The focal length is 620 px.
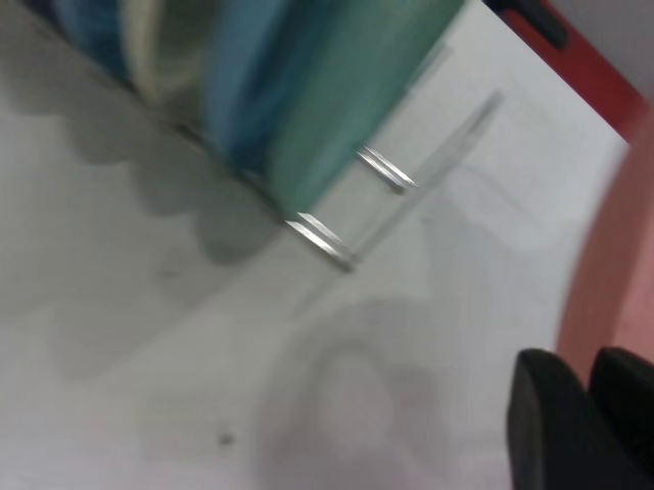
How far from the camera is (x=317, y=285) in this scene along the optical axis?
12.79 inches

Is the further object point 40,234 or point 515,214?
point 515,214

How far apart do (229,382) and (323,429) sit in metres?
0.049

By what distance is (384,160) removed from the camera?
1.307ft

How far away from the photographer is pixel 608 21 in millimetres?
1222

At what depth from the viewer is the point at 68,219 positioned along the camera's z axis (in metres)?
0.273

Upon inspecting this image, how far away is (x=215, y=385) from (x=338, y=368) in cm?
6.5

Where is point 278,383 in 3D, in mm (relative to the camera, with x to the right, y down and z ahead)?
(-25, 60, 287)

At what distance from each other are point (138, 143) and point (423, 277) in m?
0.174

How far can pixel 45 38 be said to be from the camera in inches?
12.25

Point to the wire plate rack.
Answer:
[327,238]

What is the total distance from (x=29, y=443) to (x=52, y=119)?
0.484ft

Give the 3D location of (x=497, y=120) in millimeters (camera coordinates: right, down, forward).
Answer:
(127, -102, 489)

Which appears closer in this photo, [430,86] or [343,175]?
[343,175]

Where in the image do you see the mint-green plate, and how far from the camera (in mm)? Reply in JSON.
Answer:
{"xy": [347, 92], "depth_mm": 210}

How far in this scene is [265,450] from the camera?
0.269m

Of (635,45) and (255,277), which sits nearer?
(255,277)

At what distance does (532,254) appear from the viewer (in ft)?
1.424

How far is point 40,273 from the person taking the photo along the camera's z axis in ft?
0.839
